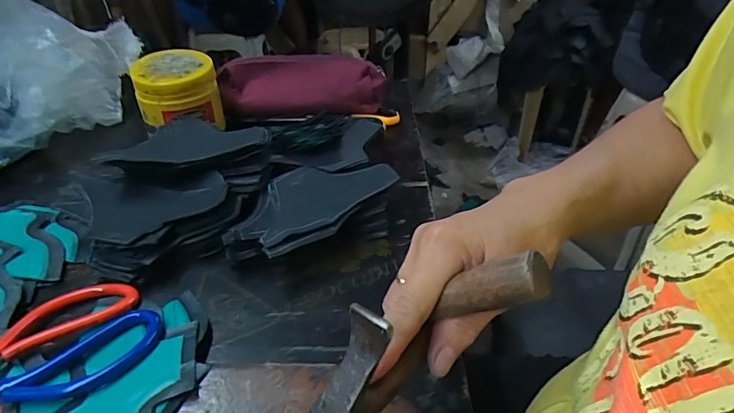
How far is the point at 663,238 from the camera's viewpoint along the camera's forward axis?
21.0 centimetres

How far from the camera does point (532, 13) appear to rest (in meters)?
1.571

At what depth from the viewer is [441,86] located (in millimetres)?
1959

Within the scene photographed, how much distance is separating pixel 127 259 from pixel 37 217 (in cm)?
15.0

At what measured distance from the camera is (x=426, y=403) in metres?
0.295

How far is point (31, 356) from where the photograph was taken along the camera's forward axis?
1.054 feet

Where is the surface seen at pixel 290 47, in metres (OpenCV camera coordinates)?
(-0.405, -0.837, 2.349)

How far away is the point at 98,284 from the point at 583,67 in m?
1.619

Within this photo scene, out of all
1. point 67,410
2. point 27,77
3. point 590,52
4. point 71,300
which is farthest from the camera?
point 590,52

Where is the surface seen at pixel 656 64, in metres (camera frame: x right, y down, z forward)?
(0.632, -0.310, 0.973)

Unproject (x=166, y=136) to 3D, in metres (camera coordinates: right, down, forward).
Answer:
(-0.207, -0.072, 0.459)

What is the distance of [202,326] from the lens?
0.337 meters

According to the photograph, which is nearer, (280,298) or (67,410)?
(67,410)

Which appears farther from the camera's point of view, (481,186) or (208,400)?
(481,186)

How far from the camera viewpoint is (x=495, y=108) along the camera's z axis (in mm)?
1876

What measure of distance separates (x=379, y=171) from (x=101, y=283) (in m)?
0.266

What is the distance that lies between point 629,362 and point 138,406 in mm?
273

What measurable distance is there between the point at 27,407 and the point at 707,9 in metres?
1.222

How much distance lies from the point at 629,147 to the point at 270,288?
29.9 centimetres

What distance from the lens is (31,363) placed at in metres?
0.318

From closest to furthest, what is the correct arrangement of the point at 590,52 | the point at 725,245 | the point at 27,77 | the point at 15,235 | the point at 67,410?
the point at 725,245
the point at 67,410
the point at 15,235
the point at 27,77
the point at 590,52

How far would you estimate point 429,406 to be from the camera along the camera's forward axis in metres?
0.294
